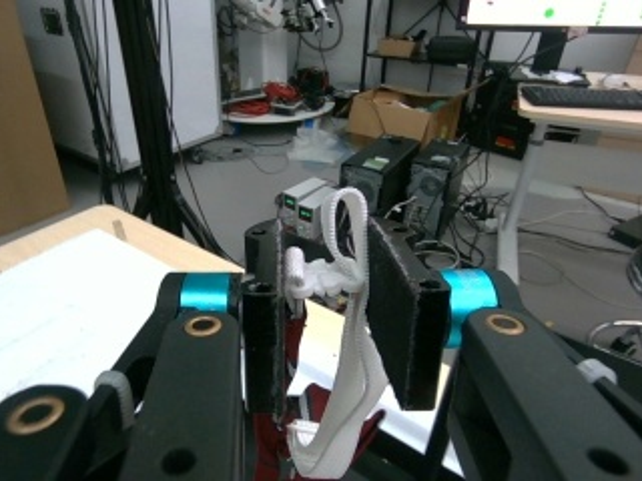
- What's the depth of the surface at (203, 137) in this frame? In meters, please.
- Maybe 2.524 m.
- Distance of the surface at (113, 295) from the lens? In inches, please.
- The depth is 18.5 in.
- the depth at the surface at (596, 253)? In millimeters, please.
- Looks like 1815 mm.
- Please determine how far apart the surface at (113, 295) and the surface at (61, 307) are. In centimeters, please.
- About 5.5 cm.
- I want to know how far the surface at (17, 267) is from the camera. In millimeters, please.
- It's roughly 502 mm from the lens.
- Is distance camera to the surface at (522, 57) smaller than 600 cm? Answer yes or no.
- yes
